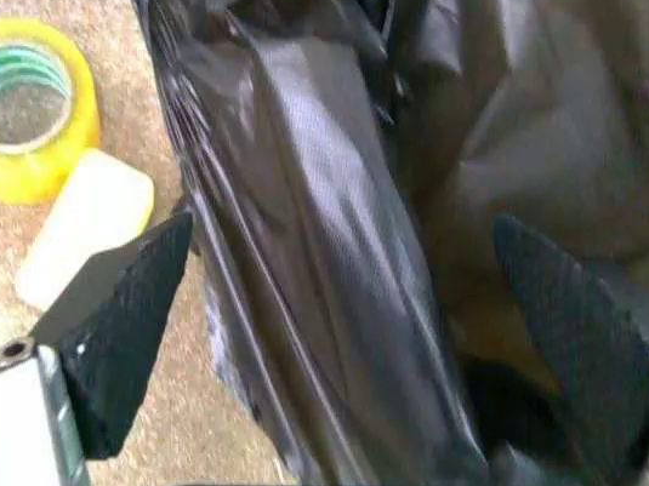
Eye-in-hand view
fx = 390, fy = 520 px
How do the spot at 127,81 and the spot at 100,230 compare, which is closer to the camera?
the spot at 100,230
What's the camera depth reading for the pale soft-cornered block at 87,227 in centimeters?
approximately 33.1 cm
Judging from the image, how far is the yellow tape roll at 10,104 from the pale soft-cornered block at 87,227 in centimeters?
approximately 13.4 cm
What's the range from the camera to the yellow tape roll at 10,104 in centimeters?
approximately 35.8 cm
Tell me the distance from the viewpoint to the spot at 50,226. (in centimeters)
approximately 32.1 cm
